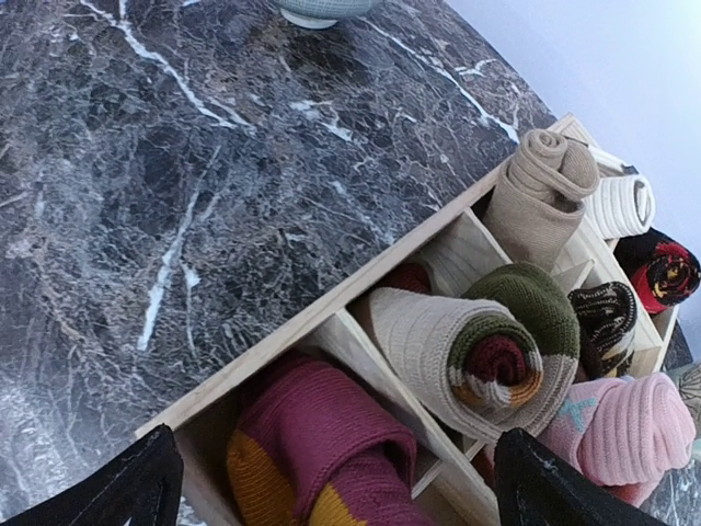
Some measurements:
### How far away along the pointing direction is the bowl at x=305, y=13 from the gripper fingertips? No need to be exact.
21 centimetres

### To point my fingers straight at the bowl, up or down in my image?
Up

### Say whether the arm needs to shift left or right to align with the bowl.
Left

